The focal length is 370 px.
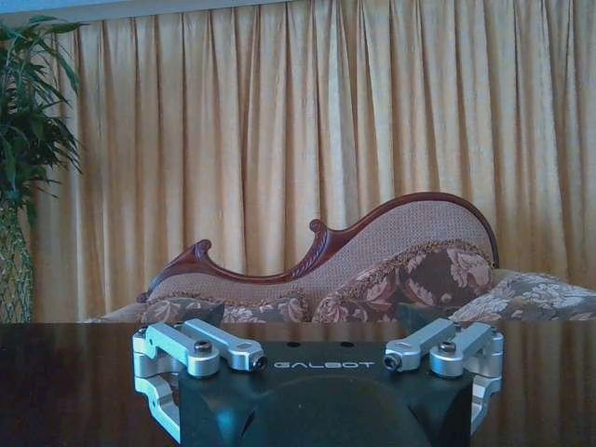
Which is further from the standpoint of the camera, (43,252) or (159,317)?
(43,252)

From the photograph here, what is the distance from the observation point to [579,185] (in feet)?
7.021

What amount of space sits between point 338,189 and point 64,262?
187.1 cm

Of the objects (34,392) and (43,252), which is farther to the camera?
(43,252)

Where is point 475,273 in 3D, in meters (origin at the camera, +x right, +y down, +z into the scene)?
(0.689, 0.181, 1.375)

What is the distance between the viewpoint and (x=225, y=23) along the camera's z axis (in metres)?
2.307

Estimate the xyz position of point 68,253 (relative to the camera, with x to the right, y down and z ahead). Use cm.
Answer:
(-150.1, 18.8, 241.3)

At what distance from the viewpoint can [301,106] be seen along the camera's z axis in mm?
2276

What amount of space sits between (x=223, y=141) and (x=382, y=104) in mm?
1016

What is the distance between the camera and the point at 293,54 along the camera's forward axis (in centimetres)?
227.4

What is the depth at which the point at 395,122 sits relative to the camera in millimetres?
2236

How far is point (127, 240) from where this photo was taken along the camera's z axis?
7.875 ft

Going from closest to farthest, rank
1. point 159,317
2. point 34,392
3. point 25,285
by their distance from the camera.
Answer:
point 34,392
point 159,317
point 25,285

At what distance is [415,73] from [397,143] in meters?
0.449

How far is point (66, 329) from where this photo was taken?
22.37 inches

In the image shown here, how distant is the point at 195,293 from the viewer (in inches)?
62.87

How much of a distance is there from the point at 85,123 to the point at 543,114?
2.871m

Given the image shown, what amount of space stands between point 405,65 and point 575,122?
104.8cm

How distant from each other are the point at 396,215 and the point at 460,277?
1.394 ft

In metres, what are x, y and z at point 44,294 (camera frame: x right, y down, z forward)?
(-1.686, 0.468, 2.443)

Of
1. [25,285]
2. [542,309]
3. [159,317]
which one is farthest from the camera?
[25,285]

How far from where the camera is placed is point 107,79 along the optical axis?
239.2 centimetres

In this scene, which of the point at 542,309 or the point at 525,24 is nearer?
the point at 542,309
